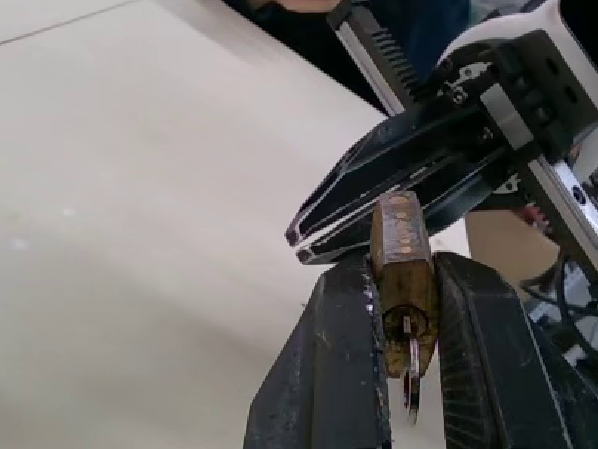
Is the gap between the camera and pixel column 357, row 188 smaller than 62 mm? Return a boolean. False
Who is nearer to the camera, pixel column 434, row 187 or pixel column 296, row 57? Pixel column 434, row 187 is nearer the lens.
Pixel column 126, row 15 is how far from the camera? The camera is 468 mm from pixel column 126, row 15.
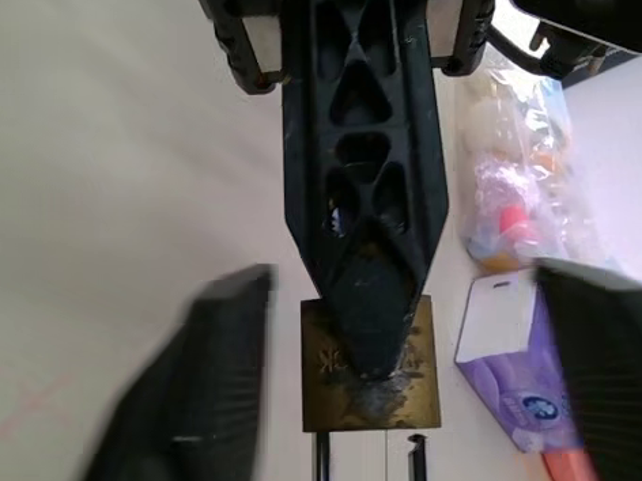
Is the gap between the camera and the brass padlock near column 370, row 396 smaller than 70 mm? Return a boolean. False
Who is nearer to the camera, pixel column 454, row 266 or pixel column 522, row 0? Pixel column 522, row 0 is nearer the lens.
Pixel column 540, row 203 is how far from the camera? The camera is 455 mm from pixel column 540, row 203.
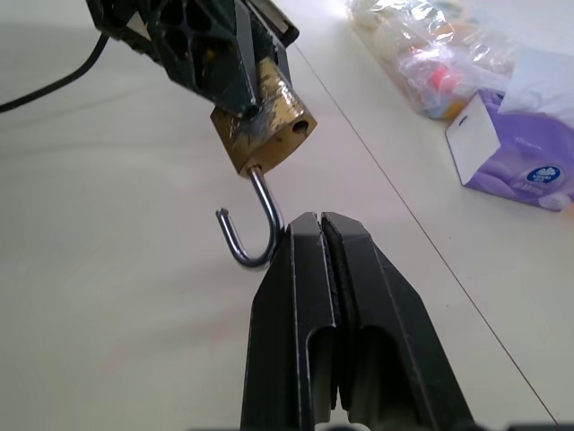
Is the gap between the camera and the silver shackle near column 273, row 215 smaller than 56 mm? Return a boolean. False
Who is nearer to the camera, pixel column 552, row 127 or pixel column 337, row 45? Pixel column 552, row 127 is nearer the lens.
Pixel column 446, row 162 is how far from the camera? The camera is 363 mm from pixel column 446, row 162.
